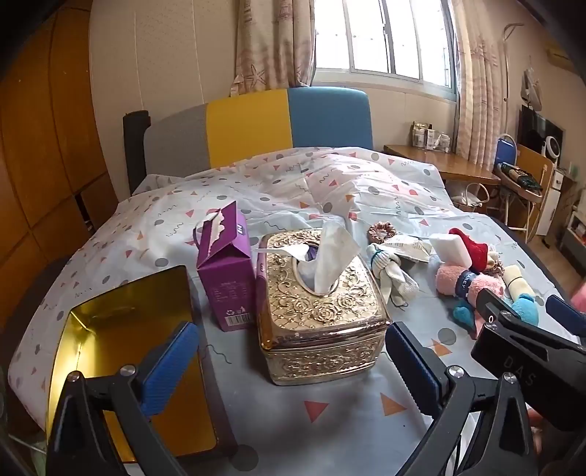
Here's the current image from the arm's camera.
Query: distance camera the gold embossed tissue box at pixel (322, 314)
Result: Roughly 182 mm
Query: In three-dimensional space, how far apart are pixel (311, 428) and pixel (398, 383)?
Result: Roughly 108 mm
